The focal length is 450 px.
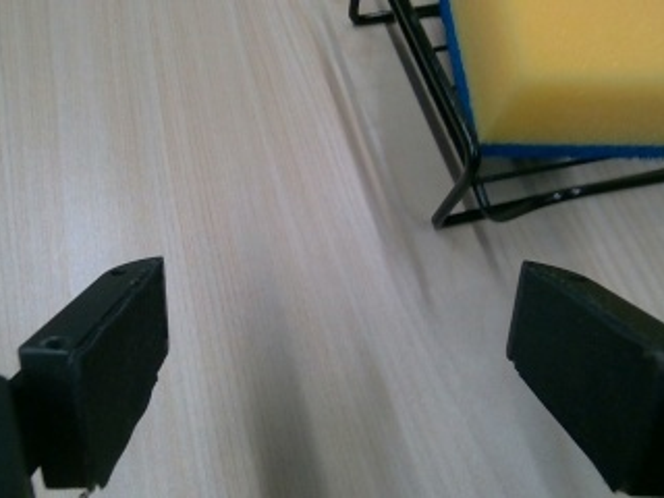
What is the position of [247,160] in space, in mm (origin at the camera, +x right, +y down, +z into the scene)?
(-33, -35, 175)

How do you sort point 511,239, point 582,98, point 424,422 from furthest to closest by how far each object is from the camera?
point 511,239 > point 424,422 > point 582,98

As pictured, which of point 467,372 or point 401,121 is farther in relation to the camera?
point 401,121

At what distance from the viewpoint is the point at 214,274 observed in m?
0.156

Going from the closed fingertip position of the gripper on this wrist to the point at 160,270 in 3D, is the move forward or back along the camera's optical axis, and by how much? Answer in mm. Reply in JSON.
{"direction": "back", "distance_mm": 28}

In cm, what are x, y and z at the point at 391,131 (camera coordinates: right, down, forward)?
(2.4, -4.8, 18.8)

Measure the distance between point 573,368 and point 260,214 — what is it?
11.6cm

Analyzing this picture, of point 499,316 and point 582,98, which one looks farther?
point 499,316

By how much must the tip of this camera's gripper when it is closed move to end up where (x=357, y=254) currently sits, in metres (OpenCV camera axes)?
(0.010, -0.005, 0.053)

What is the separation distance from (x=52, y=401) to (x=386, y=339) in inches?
4.39

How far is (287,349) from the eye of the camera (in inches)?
5.89

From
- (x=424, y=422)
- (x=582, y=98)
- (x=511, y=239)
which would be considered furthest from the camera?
(x=511, y=239)

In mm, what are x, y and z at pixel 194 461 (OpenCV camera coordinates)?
(-42, 65, 134)

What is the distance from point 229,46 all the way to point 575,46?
0.137 m

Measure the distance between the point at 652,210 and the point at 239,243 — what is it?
0.528 feet

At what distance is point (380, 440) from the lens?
14.2cm

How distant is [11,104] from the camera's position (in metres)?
0.173

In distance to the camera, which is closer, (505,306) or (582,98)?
(582,98)

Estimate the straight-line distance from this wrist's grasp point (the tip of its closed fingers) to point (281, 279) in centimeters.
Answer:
4.9

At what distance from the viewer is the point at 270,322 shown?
0.500 feet

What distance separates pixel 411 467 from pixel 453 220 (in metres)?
0.087

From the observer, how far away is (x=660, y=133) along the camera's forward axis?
0.138 m

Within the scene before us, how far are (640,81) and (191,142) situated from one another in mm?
145

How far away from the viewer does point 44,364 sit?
0.059m

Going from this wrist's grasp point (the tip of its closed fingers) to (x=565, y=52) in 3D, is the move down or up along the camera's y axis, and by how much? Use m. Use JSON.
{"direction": "up", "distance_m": 0.058}

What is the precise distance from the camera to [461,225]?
17.4cm

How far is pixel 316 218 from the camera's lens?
0.169 metres
